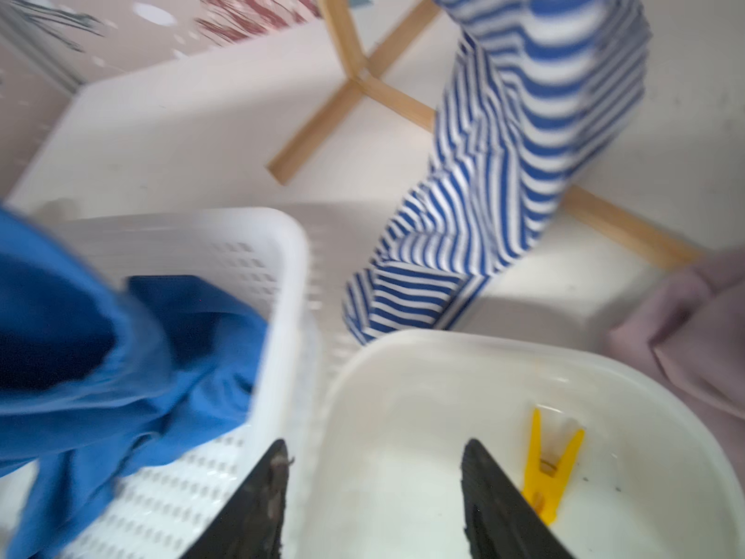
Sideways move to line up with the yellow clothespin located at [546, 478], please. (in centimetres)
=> Right by 9.0 cm.
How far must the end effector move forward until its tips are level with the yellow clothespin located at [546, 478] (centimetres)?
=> Around 4.1 cm.
